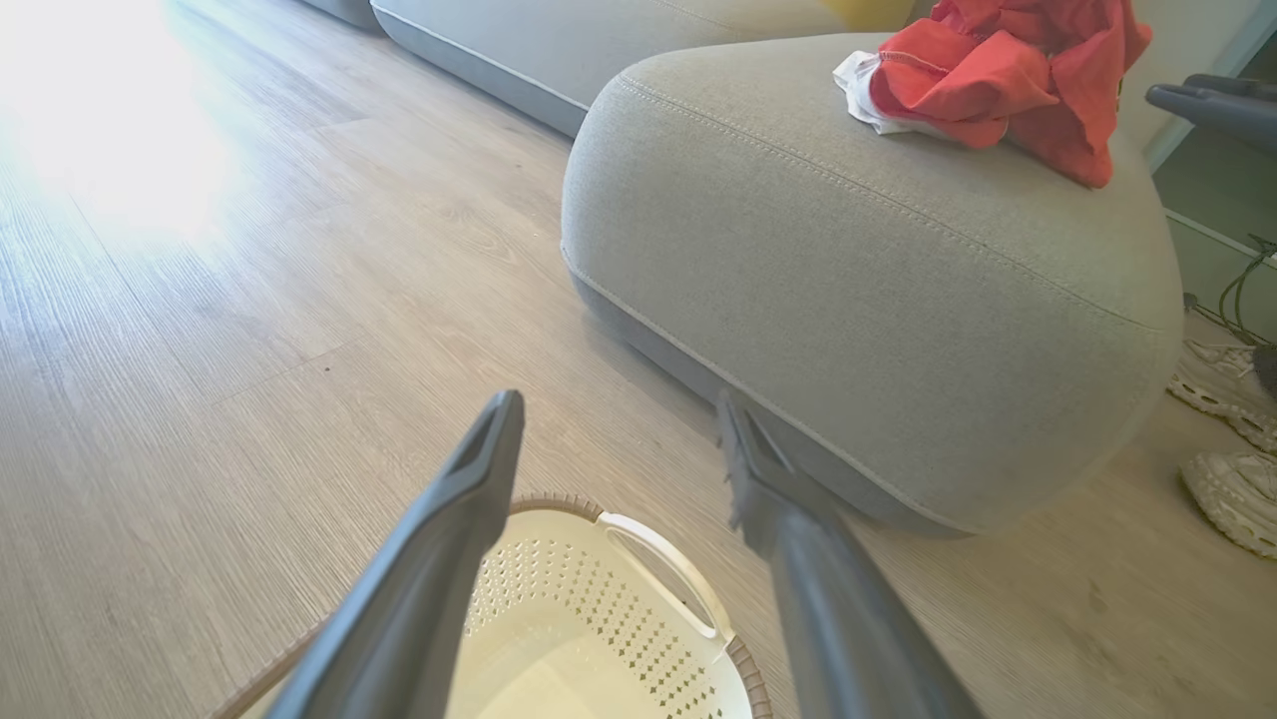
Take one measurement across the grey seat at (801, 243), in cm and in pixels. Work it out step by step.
True size ≈ 54.2 cm
Edge pixels: (575, 146), (1158, 396)
Apparent size = √((1158 - 575)² + (396 - 146)²) = 634 px
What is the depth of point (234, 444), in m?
0.49
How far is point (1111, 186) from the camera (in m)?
0.41
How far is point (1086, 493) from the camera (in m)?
0.67
